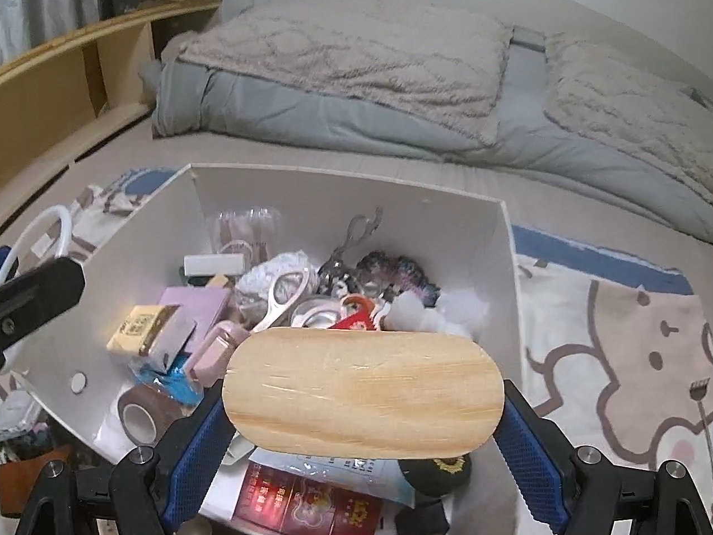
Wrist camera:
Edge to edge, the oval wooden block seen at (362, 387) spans 39 mm.
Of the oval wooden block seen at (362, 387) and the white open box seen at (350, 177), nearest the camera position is the oval wooden block.
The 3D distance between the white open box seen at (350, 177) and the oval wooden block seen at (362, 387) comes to 222 mm.
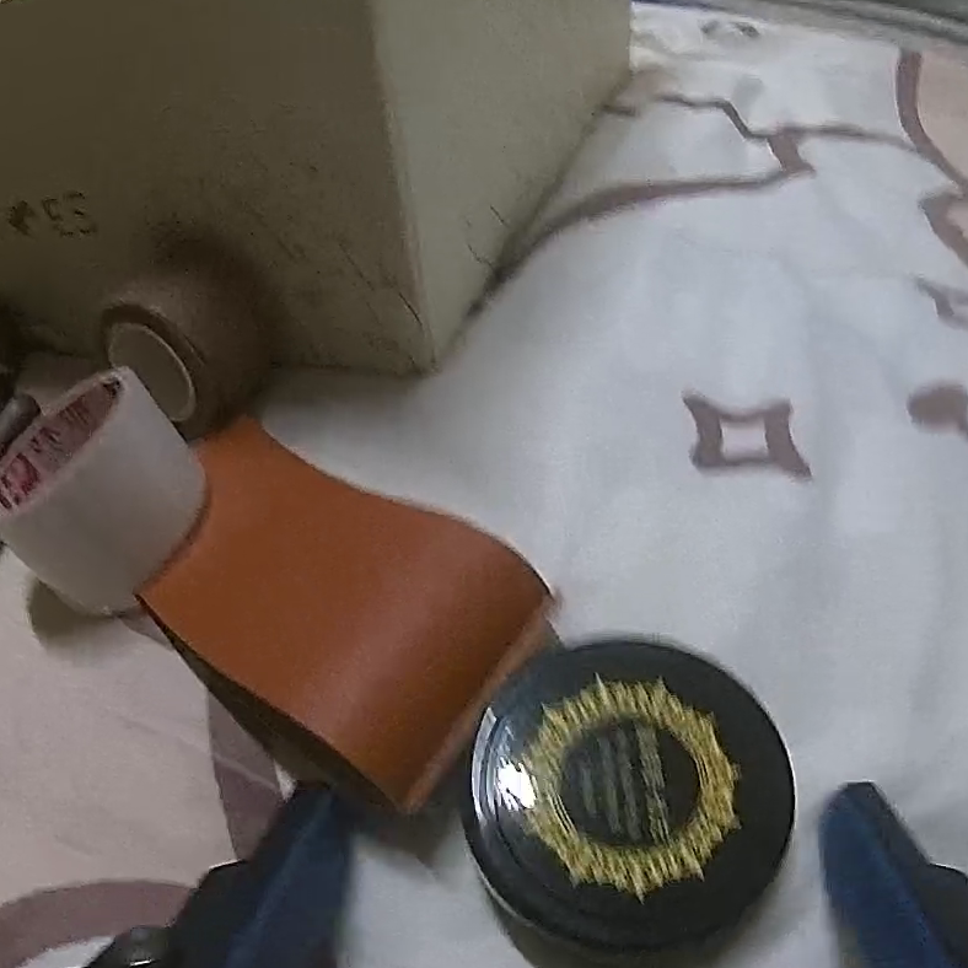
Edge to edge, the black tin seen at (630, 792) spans 46 mm.
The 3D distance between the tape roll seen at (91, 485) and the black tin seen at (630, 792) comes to 106 mm.
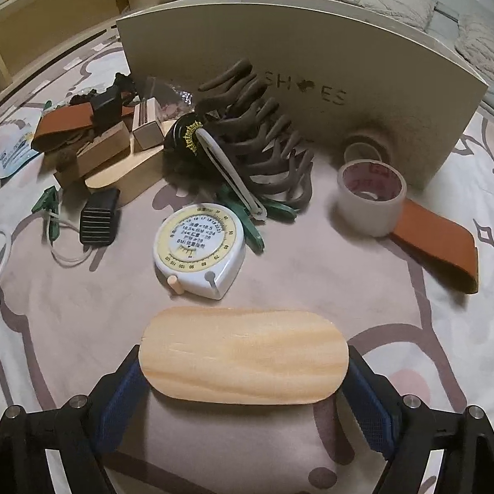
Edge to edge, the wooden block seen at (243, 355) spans 39 mm.
